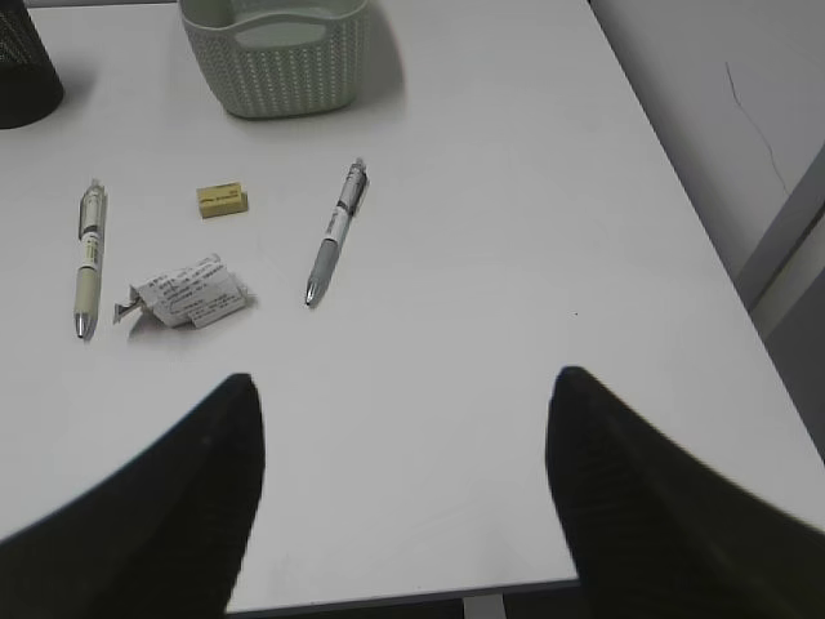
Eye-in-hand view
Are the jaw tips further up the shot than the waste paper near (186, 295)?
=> no
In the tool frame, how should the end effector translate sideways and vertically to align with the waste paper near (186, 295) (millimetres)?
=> left 130, down 91
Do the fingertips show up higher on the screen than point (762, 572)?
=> yes
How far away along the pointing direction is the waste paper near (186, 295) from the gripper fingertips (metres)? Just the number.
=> 0.250
